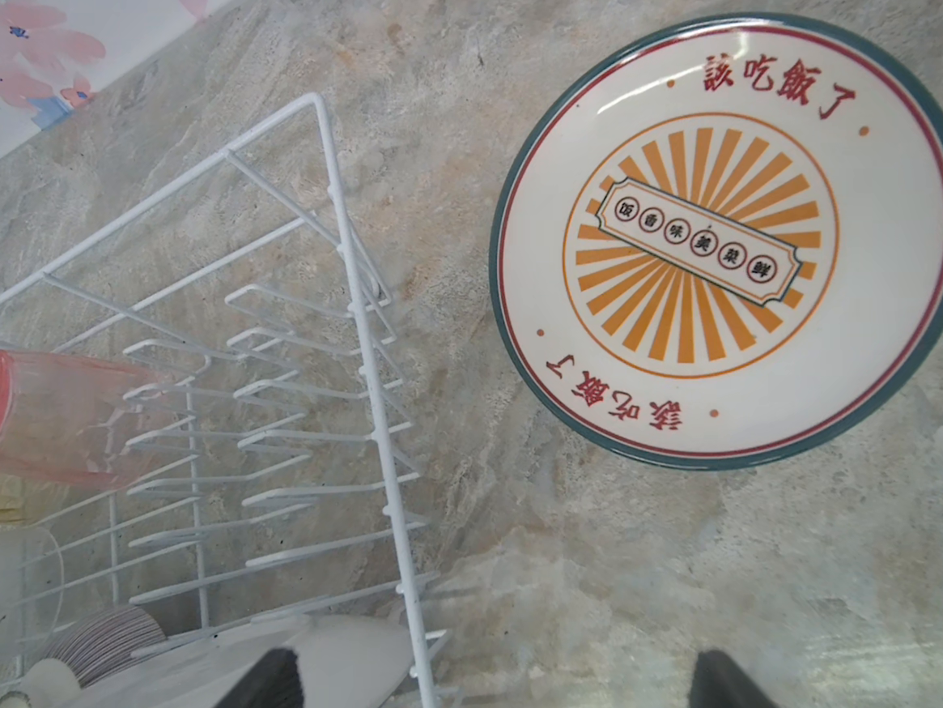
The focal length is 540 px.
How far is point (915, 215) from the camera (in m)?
0.22
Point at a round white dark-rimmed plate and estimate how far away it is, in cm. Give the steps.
Pixel: (727, 262)
Endpoints: (730, 16), (730, 467)
Size in pixels = 467 − 16 = 451 px
Real size ≈ 19.7 cm
Distance = focal length × real size ÷ size in pixels = 540 × 19.7 ÷ 451 = 23.6 cm
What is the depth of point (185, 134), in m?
0.46
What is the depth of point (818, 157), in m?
0.25
